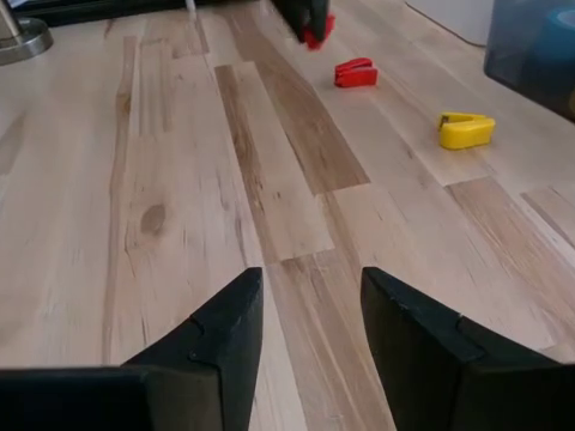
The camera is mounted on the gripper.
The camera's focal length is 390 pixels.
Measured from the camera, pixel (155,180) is 29.4 centimetres away.
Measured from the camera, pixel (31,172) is 31.0 centimetres away.
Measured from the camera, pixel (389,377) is 8.6 centimetres away.
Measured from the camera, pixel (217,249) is 24.2 centimetres away.
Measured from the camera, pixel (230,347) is 6.5 centimetres away.
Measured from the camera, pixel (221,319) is 7.4 centimetres away.
